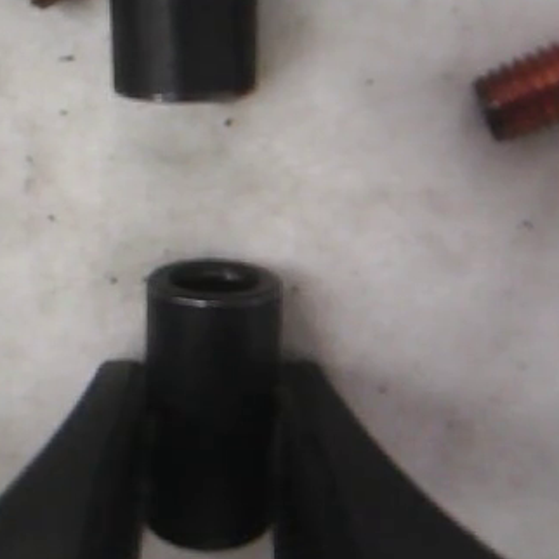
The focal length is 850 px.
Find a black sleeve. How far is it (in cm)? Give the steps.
Position in the image: (214, 306)
Endpoints: (207, 547), (215, 259)
Size in pixels = √((215 - 207)² + (547 - 259)²) = 288 px
Actual size ≈ 3.6 cm
Depth = focal length × actual size / size in pixels = 850 × 3.6 / 288 = 10.6 cm
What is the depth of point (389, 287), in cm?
11.5
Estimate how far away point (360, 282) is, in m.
0.12
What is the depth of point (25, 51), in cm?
11.5
